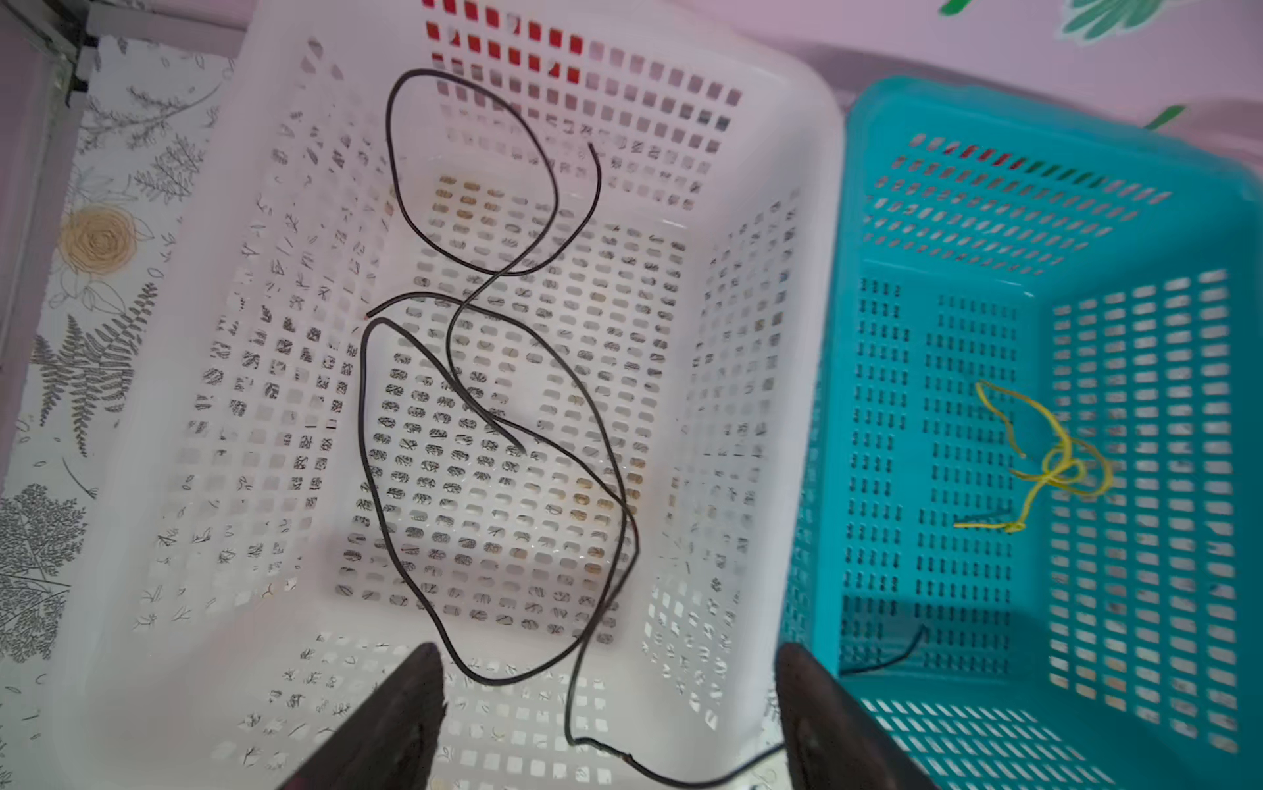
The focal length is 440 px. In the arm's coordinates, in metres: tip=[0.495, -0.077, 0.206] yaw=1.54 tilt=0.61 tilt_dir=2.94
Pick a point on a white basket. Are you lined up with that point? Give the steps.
White basket: at (243, 615)
Spot straight below the gripper: (572, 544)
Gap right in the image ≈ -0.161 m
Gap up in the image ≈ -0.023 m
Image right, in the arm's axes = (cos(yaw), sin(yaw)) = (cos(1.54), sin(1.54)) = (0.031, 1.000)
Image up, in the arm's axes = (-sin(yaw), cos(yaw)) = (-1.000, 0.031)
Move = gap right · image right + gap up · image up = -0.161 · (0.031, 1.000) + (-0.023) · (-1.000, 0.031) = (0.018, -0.162) m
Target = tip + move = (0.495, -0.077) + (0.018, -0.162) = (0.513, -0.239) m
Distance to move = √(0.018² + (-0.162)²) = 0.163 m
Lined up (within 0.02 m)? 0.163 ≥ 0.02, so no
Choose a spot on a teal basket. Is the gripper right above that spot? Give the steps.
Teal basket: at (1050, 245)
Spot straight below the gripper: (572, 544)
Gap right in the image ≈ 0.318 m
Gap up in the image ≈ 0.184 m
Image right, in the arm's axes = (cos(yaw), sin(yaw)) = (cos(1.54), sin(1.54)) = (0.031, 1.000)
Image up, in the arm's axes = (-sin(yaw), cos(yaw)) = (-1.000, 0.031)
Move = gap right · image right + gap up · image up = 0.318 · (0.031, 1.000) + 0.184 · (-1.000, 0.031) = (-0.174, 0.324) m
Target = tip + move = (0.495, -0.077) + (-0.174, 0.324) = (0.321, 0.247) m
Distance to move = √((-0.174)² + 0.324²) = 0.368 m
Lined up (within 0.02 m)? 0.368 ≥ 0.02, so no
